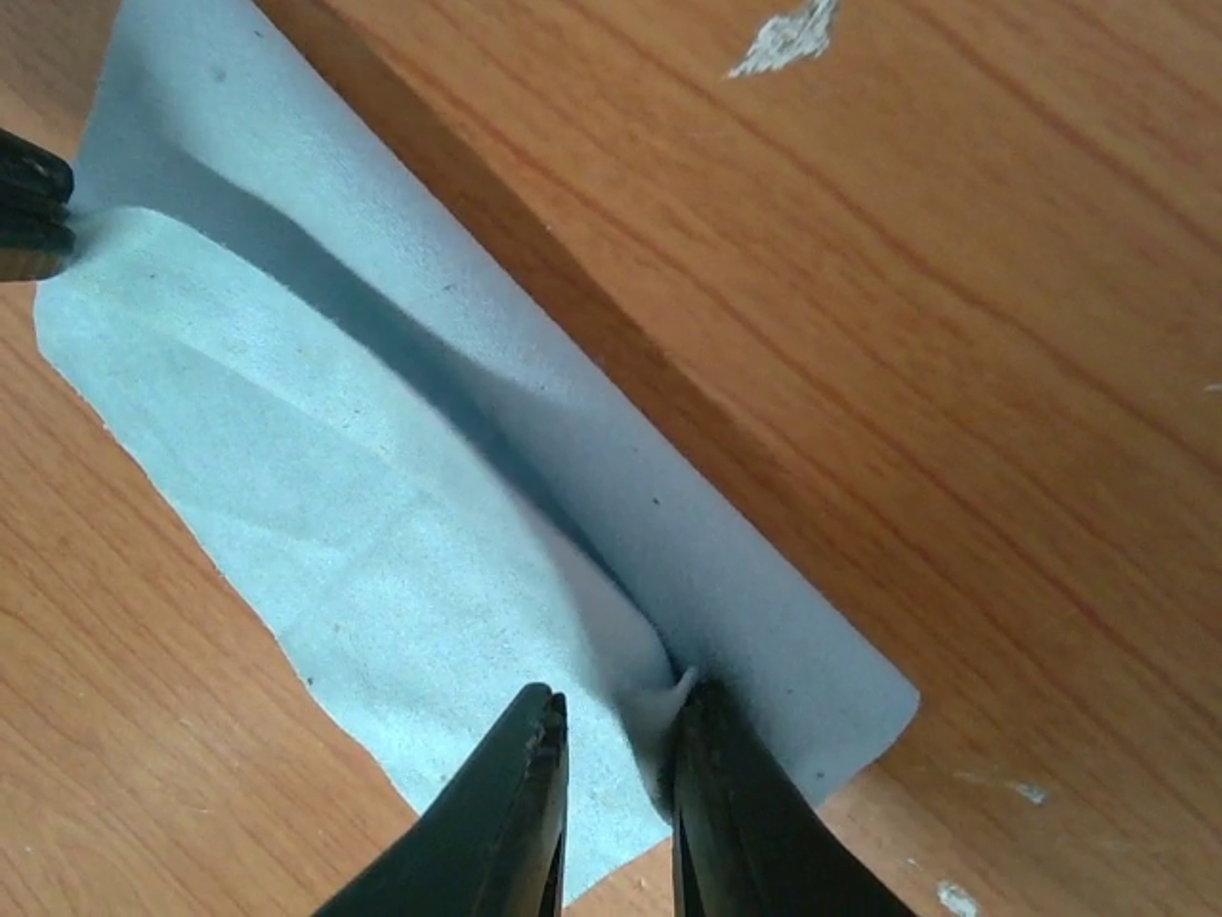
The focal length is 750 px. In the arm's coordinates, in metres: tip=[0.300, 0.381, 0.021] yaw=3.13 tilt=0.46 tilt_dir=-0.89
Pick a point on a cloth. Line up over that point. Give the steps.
Cloth: at (447, 514)
Going straight down, the gripper lands at: (632, 695)
Offset right in the picture ≈ -0.027 m
Offset up in the picture ≈ 0.023 m
Picture right, in the arm's axes = (cos(yaw), sin(yaw)) = (cos(3.13), sin(3.13)) = (-1.000, 0.012)
Picture up, in the arm's axes = (-sin(yaw), cos(yaw)) = (-0.012, -1.000)
Move = offset right × picture right + offset up × picture up = -0.027 × (-1.000, 0.012) + 0.023 × (-0.012, -1.000) = (0.027, -0.023) m
New position = tip + move = (0.300, 0.381) + (0.027, -0.023) = (0.327, 0.358) m
Distance to move = √(0.027² + (-0.023)²) = 0.035 m
Lined up before the move (within 0.02 m)? 0.035 ≥ 0.02, so no
